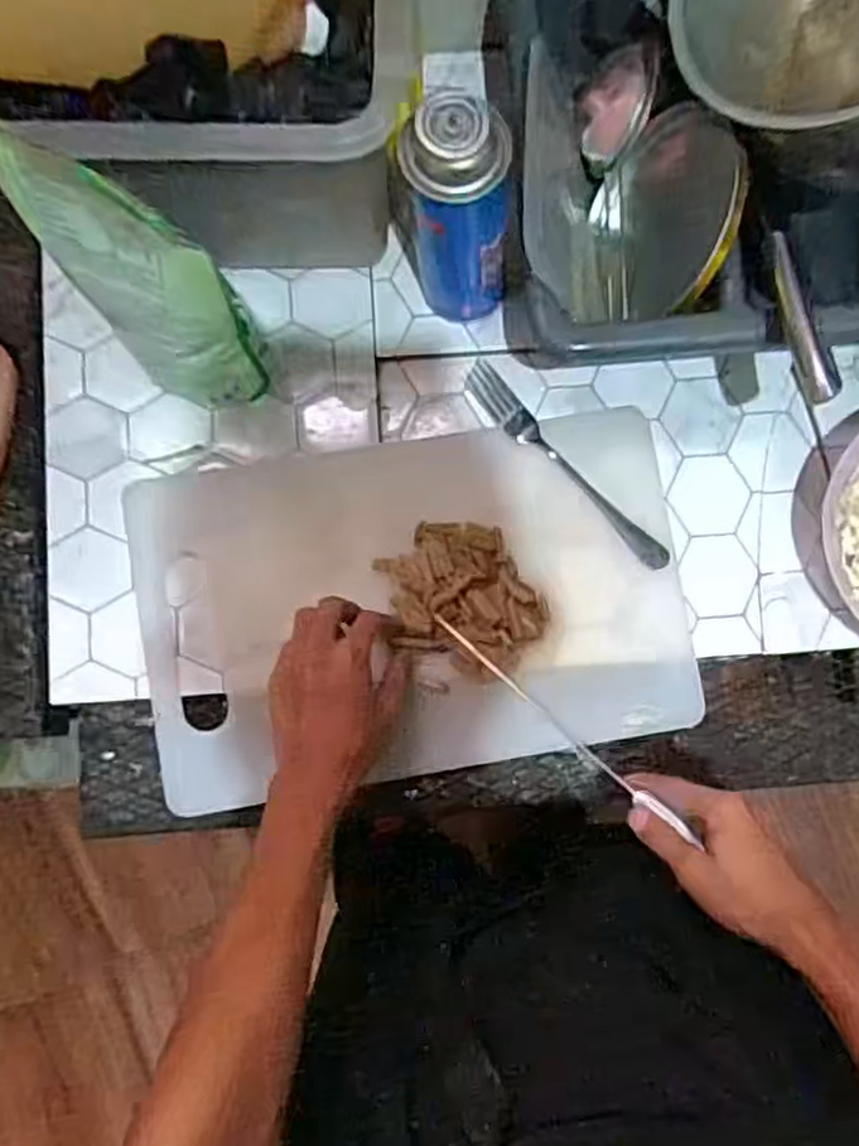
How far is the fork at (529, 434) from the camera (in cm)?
64.2
